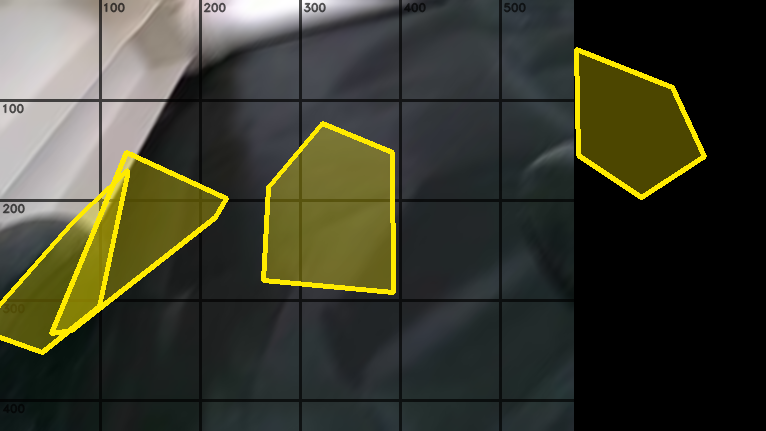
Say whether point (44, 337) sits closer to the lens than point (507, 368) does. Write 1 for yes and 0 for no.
1
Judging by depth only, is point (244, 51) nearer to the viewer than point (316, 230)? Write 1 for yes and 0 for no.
0
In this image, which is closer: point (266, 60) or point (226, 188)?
Point (226, 188).
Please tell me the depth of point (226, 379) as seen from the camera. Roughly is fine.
31 centimetres.
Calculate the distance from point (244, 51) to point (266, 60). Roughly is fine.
3 centimetres.
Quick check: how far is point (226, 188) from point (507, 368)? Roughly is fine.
22 centimetres.
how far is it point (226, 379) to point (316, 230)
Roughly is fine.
11 centimetres.
